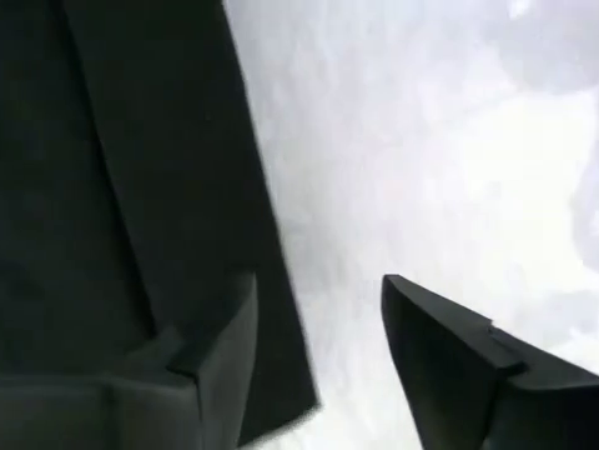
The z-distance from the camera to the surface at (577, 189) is 21 centimeters.
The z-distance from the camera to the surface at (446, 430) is 8 centimeters.
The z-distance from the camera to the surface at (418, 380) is 9 centimeters.
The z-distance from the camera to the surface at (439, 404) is 8 centimeters.
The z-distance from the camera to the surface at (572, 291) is 22 centimeters.
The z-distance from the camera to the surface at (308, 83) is 18 centimeters.
